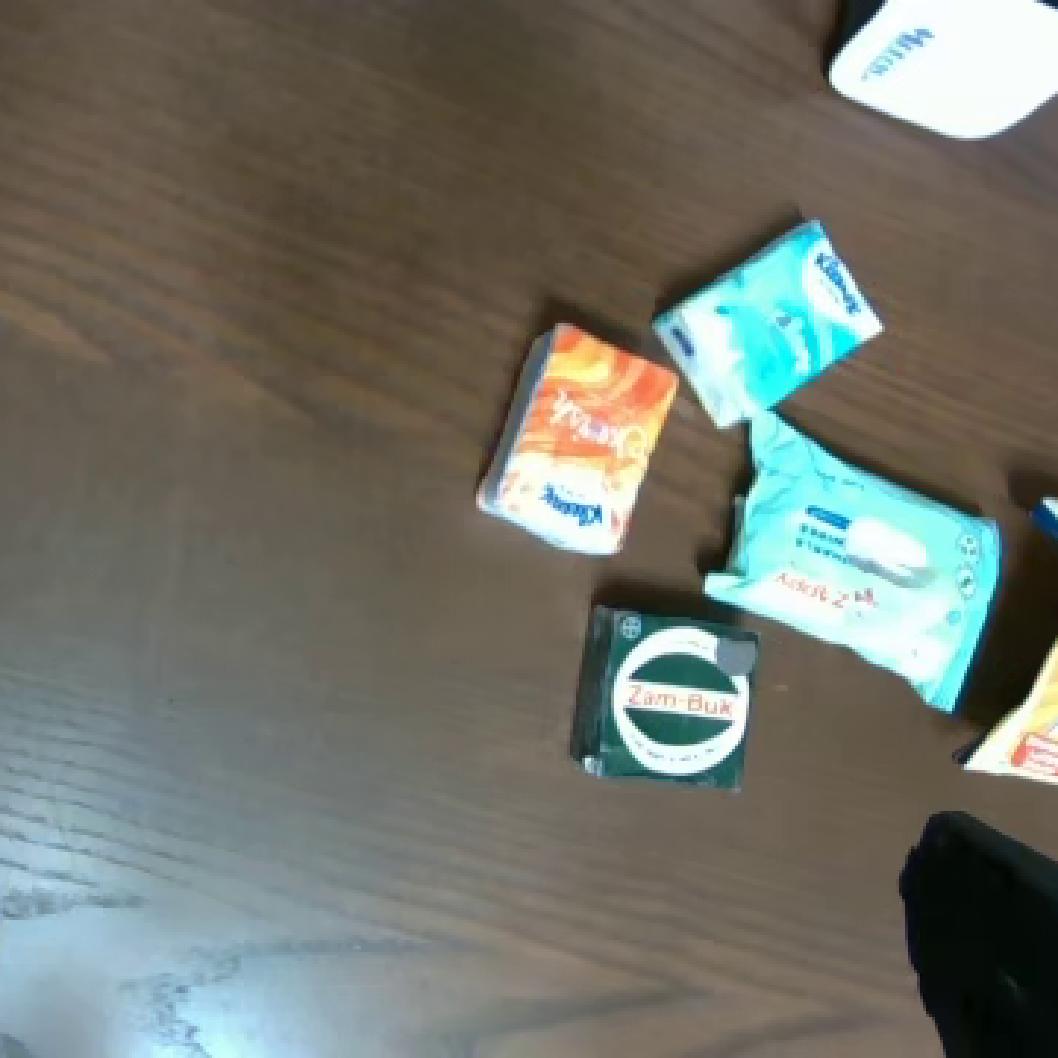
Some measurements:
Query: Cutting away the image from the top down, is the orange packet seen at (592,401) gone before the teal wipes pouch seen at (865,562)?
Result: yes
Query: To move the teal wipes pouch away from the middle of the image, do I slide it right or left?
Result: right
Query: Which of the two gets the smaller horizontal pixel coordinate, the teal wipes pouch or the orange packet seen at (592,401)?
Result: the orange packet
